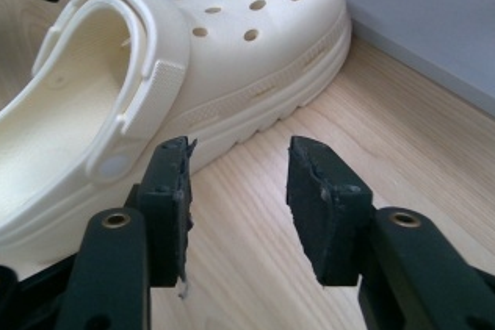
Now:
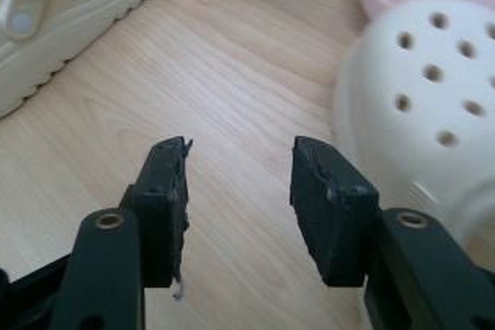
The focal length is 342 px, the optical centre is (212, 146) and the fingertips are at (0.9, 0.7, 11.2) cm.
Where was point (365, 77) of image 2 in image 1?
out of view
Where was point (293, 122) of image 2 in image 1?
out of view
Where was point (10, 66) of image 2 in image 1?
[84, 212]
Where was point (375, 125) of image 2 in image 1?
out of view
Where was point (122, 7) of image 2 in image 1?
[249, 130]
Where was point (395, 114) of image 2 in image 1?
out of view
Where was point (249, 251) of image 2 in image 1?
out of view
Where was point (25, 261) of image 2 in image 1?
out of view
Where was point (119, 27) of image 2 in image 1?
[235, 152]
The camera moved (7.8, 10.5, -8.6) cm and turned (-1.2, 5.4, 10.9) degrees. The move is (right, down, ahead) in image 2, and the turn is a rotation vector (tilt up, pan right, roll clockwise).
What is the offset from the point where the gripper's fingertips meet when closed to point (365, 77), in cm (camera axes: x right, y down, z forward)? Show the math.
Match in image 1: out of view, so can't triangulate
Estimated depth ≈ 17.1 cm
Right of the camera = (x - centre x) × depth / focal length = (365 - 212) × 17.1 / 342 = 7.7 cm
Down from the camera = (y - centre y) × depth / focal length = (77 - 146) × 17.1 / 342 = -3.5 cm
From the fingertips = (right, down, depth) - fingertips = (7.7, -3.5, 17.1) - (0.9, 0.7, 11.2) = (6.8, -4.2, 5.9) cm
Is that point where the fingertips would close? no
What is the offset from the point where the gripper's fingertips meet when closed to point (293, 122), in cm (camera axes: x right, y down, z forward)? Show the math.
Match in image 1: out of view, so can't triangulate
Estimated depth ≈ 22.8 cm
Right of the camera = (x - centre x) × depth / focal length = (293 - 212) × 22.8 / 342 = 5.4 cm
Down from the camera = (y - centre y) × depth / focal length = (122 - 146) × 22.8 / 342 = -1.6 cm
From the fingertips = (right, down, depth) - fingertips = (5.4, -1.6, 22.8) - (0.9, 0.7, 11.2) = (4.5, -2.3, 11.6) cm
Is that point where the fingertips would close? no
